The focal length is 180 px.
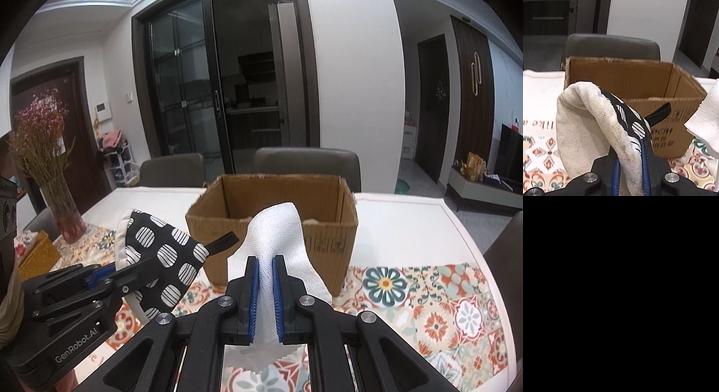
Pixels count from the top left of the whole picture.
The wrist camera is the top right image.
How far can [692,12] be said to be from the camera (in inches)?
121.94

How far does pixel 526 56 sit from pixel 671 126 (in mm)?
2598

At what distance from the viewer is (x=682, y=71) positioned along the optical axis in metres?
0.371

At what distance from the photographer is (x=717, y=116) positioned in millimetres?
152

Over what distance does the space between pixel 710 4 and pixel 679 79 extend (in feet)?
9.679

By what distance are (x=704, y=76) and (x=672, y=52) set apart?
4.572 feet

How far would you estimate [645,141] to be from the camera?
0.110 m

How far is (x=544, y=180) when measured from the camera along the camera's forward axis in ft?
0.921

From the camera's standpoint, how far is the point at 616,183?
0.250 ft

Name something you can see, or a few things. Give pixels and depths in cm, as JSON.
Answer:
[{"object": "black-and-white dotted oven mitt", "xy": [599, 119], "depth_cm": 9.8}]

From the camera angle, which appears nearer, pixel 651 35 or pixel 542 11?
pixel 651 35

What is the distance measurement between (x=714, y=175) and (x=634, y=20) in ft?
4.080

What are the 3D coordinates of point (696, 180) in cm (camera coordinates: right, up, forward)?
(14.7, -16.4, 31.6)

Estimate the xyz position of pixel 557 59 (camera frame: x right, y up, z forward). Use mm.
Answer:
(-863, 514, 2364)

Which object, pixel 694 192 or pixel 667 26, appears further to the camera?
pixel 667 26

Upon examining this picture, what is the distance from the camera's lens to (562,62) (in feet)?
2.119

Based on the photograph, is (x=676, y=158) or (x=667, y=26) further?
(x=667, y=26)

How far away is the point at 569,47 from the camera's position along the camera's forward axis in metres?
0.632
